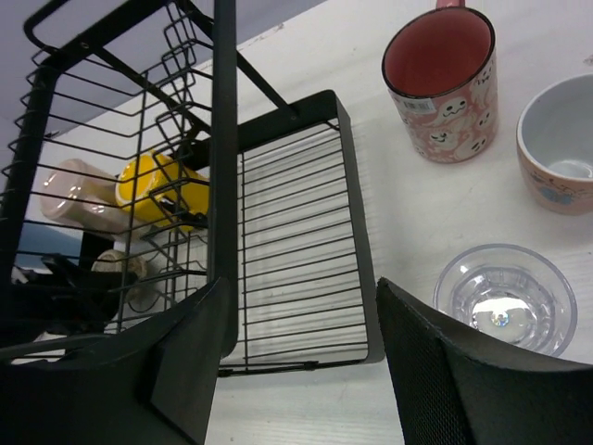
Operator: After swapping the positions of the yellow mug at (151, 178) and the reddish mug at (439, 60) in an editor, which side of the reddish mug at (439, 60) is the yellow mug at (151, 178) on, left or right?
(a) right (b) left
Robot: a
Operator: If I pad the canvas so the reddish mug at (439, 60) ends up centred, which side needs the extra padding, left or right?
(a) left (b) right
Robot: b
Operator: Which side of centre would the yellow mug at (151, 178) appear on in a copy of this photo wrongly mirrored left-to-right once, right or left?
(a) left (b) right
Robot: b
